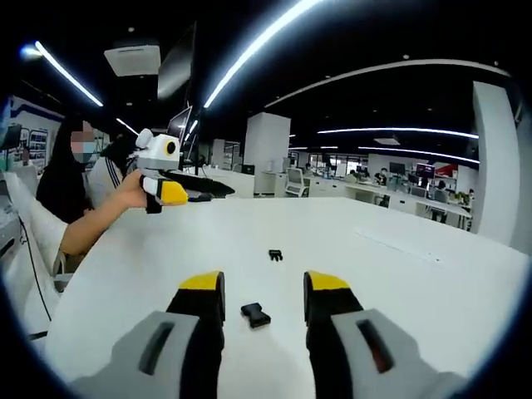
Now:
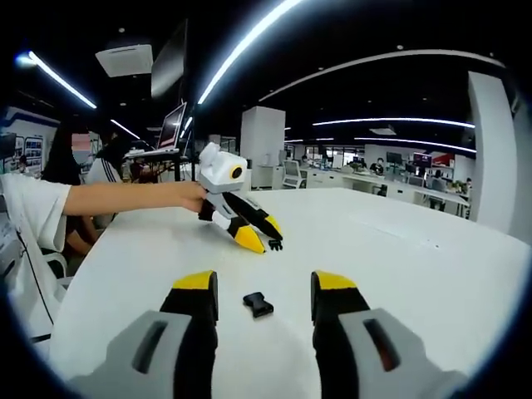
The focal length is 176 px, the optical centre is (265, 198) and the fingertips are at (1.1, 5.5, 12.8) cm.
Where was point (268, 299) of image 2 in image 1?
[265, 310]
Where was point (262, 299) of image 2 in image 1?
[259, 310]
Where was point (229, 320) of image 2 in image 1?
[226, 329]
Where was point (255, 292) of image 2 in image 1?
[253, 302]
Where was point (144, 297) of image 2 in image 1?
[145, 302]
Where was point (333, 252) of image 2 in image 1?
[333, 263]
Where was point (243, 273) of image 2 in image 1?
[242, 282]
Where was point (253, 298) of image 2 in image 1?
[251, 308]
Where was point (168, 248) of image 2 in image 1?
[171, 252]
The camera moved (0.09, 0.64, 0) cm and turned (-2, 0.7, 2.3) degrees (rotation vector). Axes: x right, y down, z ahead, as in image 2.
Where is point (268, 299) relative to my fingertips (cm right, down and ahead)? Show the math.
In image 1: (265, 310)
Lens distortion: too large to triangulate
Depth by eye: about 17.2 cm
Right of the camera: about 0.3 cm
Down from the camera: about 11.2 cm
From the fingertips = (right, down, depth) - fingertips = (0.3, 11.2, 17.2) - (1.1, 5.5, 12.8) = (-0.8, 5.7, 4.4) cm
Between the fingers? no
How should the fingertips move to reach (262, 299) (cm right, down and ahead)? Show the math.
In image 1: (259, 310)
Lens distortion: too large to triangulate
Depth by eye: about 15.7 cm
Right of the camera: about -0.3 cm
Down from the camera: about 10.3 cm
From the fingertips = (right, down, depth) - fingertips = (-0.3, 10.3, 15.7) - (1.1, 5.5, 12.8) = (-1.4, 4.8, 2.9) cm
Between the fingers? no
